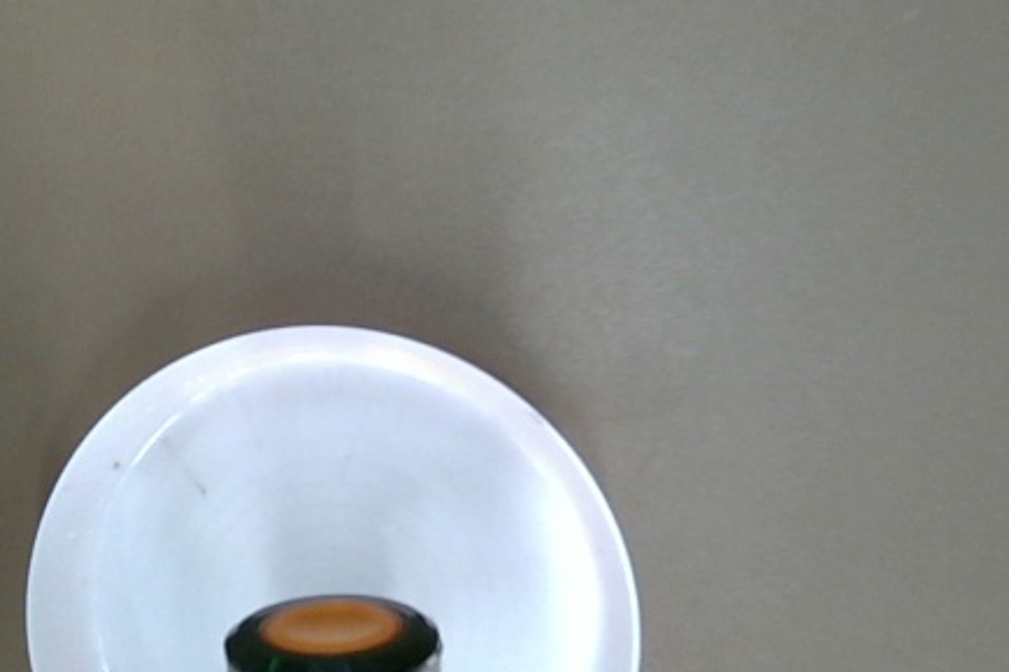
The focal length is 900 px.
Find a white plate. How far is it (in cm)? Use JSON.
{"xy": [294, 461], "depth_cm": 27.6}
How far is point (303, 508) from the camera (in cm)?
27.8
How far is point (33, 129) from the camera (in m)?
0.28
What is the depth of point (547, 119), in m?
0.26
